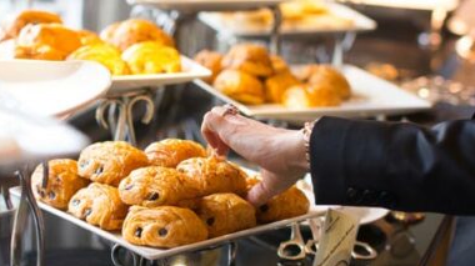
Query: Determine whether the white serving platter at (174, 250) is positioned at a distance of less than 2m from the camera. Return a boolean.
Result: True
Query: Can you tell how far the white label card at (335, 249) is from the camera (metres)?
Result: About 1.624m
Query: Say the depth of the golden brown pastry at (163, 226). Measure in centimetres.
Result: About 149.0cm
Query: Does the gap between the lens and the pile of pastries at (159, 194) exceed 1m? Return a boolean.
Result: True
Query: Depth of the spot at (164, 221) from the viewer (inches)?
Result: About 58.9in
